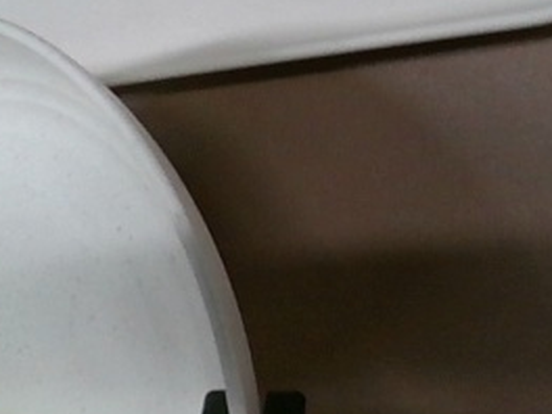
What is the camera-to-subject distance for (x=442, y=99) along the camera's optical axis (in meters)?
0.195

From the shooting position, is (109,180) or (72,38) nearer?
(109,180)

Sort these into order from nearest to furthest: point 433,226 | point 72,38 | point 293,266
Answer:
point 433,226 < point 293,266 < point 72,38

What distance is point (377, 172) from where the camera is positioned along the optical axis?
8.10 inches

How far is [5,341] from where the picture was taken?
0.193m

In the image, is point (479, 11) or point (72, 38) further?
point (72, 38)

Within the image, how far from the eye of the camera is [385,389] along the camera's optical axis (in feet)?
0.682

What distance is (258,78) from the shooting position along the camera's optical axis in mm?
224

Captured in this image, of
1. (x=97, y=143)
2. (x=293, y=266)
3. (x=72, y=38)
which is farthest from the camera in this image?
(x=72, y=38)

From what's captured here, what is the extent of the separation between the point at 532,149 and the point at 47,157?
10.9 cm

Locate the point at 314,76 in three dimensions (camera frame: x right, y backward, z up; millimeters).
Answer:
(10, -214, 35)

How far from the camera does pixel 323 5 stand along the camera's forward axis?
208 mm

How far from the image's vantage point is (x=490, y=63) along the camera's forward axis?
188 mm

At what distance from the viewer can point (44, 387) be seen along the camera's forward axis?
0.189 meters

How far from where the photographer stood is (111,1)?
0.250m

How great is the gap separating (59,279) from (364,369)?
0.080m

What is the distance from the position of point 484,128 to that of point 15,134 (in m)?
0.108

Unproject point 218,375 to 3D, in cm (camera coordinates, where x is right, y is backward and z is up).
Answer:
(-1.1, -16.5, -3.3)

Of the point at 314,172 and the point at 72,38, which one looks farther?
the point at 72,38

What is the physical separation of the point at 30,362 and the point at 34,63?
6.9 centimetres

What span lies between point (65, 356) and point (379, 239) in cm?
8.0

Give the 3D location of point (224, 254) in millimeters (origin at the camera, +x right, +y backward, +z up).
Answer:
(-14, -233, -13)

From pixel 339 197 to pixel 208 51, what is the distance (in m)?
0.058
